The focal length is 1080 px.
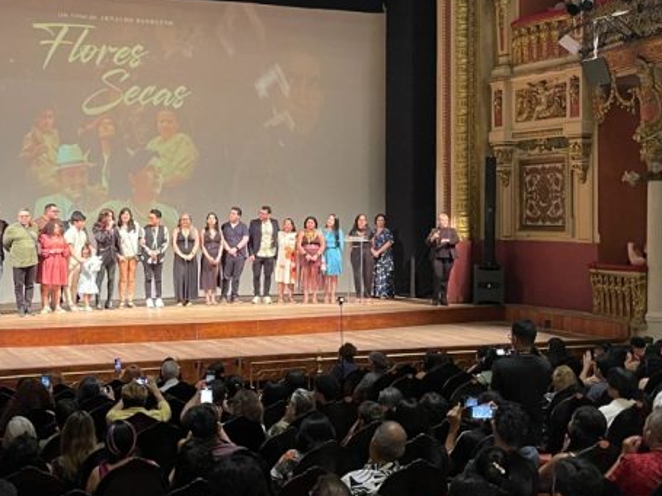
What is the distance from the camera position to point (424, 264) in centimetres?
1790

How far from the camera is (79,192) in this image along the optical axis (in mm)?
15812

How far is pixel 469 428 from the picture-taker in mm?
6026

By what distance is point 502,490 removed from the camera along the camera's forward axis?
424 centimetres

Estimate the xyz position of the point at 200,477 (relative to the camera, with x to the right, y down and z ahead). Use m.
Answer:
(-0.55, 0.96, 4.59)

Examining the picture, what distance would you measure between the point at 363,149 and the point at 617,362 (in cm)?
1005

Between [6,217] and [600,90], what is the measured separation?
28.4 feet

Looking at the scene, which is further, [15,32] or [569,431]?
[15,32]

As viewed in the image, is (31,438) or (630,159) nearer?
(31,438)

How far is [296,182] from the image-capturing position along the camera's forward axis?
1752cm

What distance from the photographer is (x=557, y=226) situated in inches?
649

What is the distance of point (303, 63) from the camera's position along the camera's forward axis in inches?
690

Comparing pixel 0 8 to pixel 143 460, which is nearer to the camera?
pixel 143 460

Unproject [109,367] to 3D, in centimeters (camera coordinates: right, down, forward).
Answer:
(-232, 125, 1139)

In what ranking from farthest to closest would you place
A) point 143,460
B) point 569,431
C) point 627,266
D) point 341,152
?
point 341,152
point 627,266
point 569,431
point 143,460

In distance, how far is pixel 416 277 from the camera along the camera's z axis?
17.9 meters

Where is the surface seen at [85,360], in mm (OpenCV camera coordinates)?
(-2640, 1197, 11645)

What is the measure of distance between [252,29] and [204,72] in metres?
1.11

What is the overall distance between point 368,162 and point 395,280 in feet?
6.67

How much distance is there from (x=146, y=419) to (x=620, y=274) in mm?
9953

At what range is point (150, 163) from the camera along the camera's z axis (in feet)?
53.3

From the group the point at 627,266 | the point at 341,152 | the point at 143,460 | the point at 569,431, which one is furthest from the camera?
the point at 341,152

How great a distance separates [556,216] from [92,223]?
6955mm
